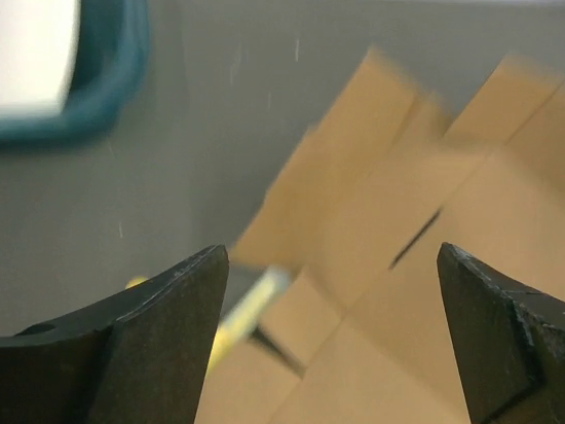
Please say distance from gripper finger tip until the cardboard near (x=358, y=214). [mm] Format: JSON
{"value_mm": 170}

